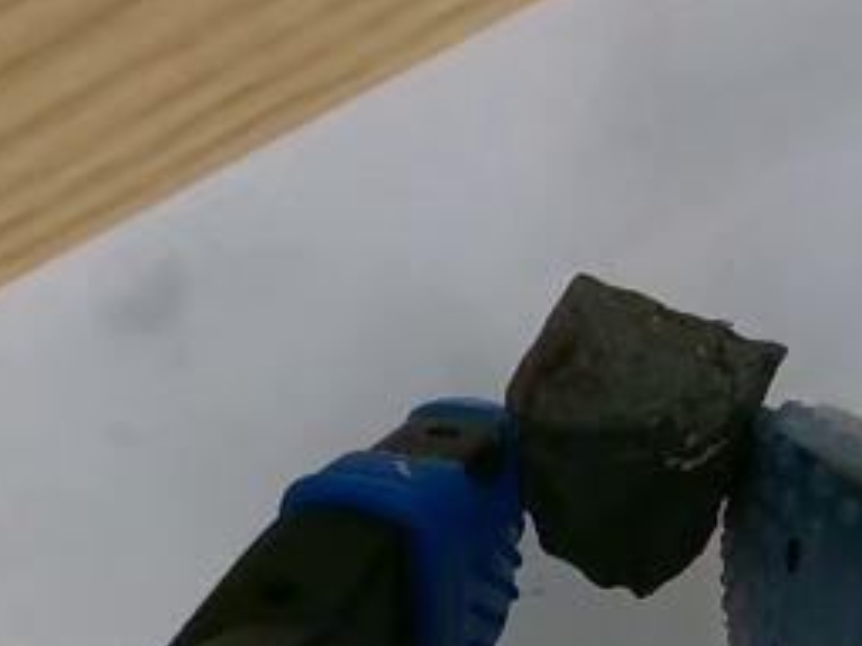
required jaw opening for the dark grey mineral @ [634, 425]	2.5 centimetres
distance from camera to the white paper @ [234, 425]	14.3 centimetres
